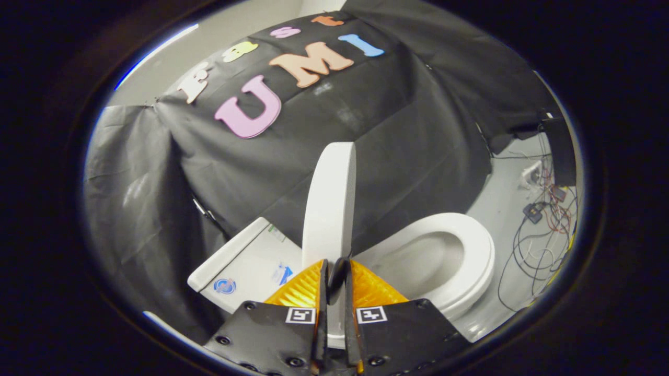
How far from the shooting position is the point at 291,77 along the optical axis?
1.852 ft

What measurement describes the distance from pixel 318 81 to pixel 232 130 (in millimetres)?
455

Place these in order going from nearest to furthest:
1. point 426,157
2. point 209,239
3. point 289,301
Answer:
point 289,301 < point 209,239 < point 426,157

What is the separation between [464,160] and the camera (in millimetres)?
741

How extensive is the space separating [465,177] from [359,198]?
623mm

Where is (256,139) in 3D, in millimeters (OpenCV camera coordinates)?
(-348, -269, 632)

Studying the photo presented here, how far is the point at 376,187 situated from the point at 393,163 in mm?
142

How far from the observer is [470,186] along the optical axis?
72.6cm

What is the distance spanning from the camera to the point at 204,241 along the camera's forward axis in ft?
1.70

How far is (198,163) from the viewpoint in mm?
598

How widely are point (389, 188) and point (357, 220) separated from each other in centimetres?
20.7

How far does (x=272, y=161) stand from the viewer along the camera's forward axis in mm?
653

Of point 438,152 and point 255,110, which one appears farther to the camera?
point 438,152

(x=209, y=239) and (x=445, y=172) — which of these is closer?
(x=209, y=239)

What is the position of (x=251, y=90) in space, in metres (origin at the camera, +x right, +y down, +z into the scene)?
(-0.396, -0.542, 0.558)

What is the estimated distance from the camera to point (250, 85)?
0.55 meters

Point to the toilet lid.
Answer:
(330, 209)

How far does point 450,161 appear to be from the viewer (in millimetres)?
733
